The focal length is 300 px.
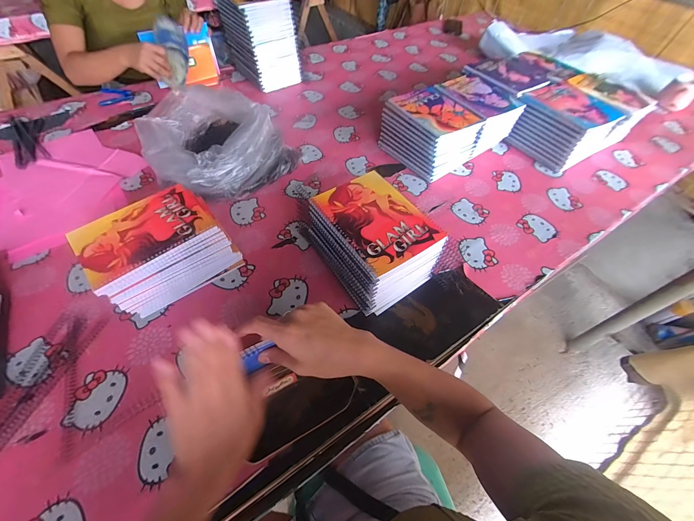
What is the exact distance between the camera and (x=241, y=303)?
557mm

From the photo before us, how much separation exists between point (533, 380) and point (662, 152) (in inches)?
41.24

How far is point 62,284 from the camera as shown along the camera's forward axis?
0.571 meters

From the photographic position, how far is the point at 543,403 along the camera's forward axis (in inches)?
55.20

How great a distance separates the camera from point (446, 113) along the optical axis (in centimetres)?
74.7

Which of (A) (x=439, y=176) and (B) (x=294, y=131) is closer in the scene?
(A) (x=439, y=176)

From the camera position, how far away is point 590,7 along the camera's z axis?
135.2 centimetres

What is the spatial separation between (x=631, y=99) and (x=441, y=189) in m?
0.610

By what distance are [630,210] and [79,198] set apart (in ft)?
4.460

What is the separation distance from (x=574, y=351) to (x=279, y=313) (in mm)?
1672

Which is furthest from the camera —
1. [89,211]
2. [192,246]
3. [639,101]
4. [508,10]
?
[508,10]

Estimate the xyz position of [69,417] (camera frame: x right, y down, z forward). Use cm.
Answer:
(-40.5, 22.9, 44.0)

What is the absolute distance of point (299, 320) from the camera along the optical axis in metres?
0.333

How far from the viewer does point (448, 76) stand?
1.148 meters

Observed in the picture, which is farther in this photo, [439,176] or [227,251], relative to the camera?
[439,176]

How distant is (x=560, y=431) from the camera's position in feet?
4.390

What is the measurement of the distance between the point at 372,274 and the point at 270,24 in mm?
906

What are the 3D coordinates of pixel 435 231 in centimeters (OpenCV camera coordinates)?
(14.8, -4.9, 50.4)

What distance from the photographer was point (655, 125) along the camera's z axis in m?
1.063

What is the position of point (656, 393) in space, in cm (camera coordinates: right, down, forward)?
(147.4, 63.2, 143.5)

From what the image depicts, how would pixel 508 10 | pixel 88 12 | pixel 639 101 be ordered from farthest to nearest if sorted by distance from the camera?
1. pixel 508 10
2. pixel 88 12
3. pixel 639 101

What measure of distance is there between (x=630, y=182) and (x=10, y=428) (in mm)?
1429
